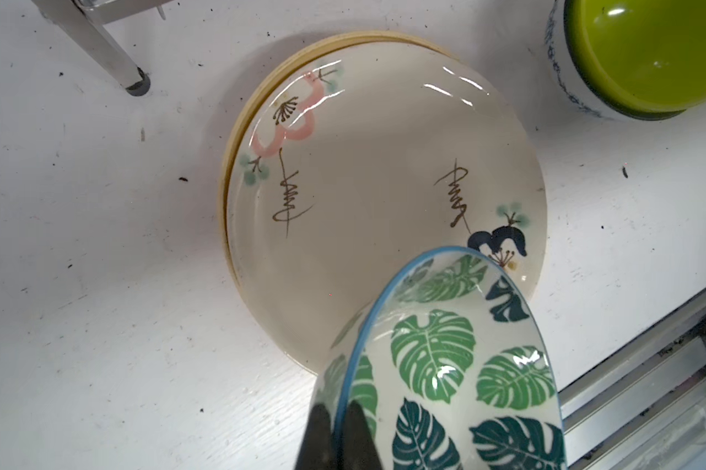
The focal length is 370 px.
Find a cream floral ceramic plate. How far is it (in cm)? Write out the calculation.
Pixel: (382, 161)
Opposite edges: (227, 240), (525, 133)
Size in the image = √((525 − 227)² + (240 − 133)²) = 317 px
Real size ≈ 19.5 cm
Distance from the camera = focal length × real size ÷ size in the image = 370 × 19.5 ÷ 317 = 22.8 cm
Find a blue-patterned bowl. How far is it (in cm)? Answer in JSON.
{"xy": [444, 372], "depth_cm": 17.0}
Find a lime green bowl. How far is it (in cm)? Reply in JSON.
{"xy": [661, 5], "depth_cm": 25.9}
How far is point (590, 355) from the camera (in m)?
0.287
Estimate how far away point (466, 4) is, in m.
0.290
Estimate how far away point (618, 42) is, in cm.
27.4
